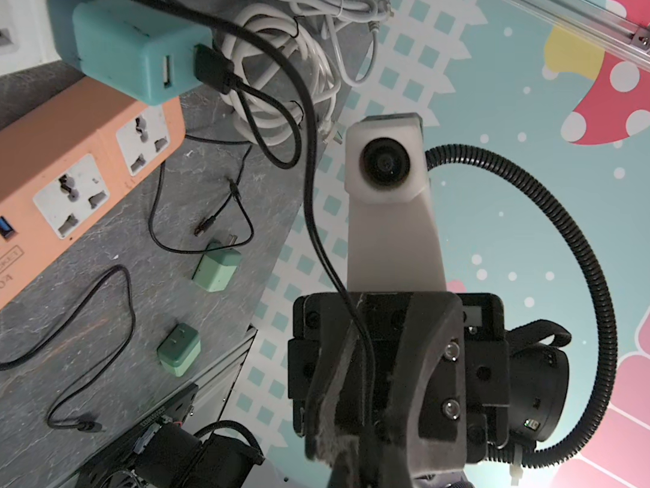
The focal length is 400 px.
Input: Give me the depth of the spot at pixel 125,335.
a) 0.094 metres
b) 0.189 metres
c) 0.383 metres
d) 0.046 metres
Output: c
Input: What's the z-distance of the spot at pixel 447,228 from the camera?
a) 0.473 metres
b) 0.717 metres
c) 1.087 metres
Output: b
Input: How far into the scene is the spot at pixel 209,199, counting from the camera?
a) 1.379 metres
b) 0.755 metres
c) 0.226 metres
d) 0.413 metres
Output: d
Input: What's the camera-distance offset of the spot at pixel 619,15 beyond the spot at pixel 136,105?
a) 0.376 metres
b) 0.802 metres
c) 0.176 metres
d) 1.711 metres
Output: a
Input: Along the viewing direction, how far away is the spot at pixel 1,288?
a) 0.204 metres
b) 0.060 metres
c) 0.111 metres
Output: a
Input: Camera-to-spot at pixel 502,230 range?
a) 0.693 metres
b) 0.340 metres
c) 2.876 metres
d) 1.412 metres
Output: a
